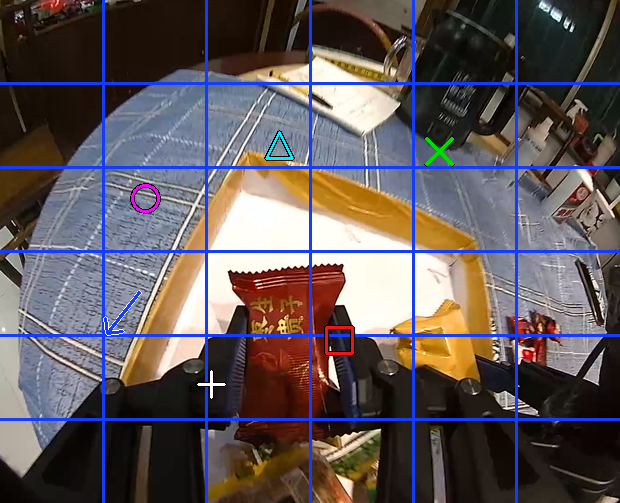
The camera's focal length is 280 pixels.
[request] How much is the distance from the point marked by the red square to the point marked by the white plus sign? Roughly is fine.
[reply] The 3D distance between the point marked by the red square and the point marked by the white plus sign comes to 5cm.
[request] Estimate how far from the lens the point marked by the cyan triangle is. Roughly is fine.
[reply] The distance between the lens and the point marked by the cyan triangle is 29cm.
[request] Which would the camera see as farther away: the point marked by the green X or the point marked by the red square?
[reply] Ranking the point marked by the green X and the point marked by the red square by depth, the farther comes out as the point marked by the green X.
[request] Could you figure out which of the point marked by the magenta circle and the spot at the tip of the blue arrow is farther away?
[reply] Between the point marked by the magenta circle and the spot at the tip of the blue arrow, the one lying at greater depth is the point marked by the magenta circle.
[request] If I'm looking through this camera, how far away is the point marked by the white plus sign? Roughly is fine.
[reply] By my estimate, the point marked by the white plus sign is 7cm from the camera.
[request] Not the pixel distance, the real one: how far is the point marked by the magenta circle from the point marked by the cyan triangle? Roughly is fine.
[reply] The segment joining the point marked by the magenta circle and the point marked by the cyan triangle has a length of 15cm.
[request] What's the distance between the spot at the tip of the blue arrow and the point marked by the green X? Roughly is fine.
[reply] The spot at the tip of the blue arrow and the point marked by the green X sit about 50cm from each other.
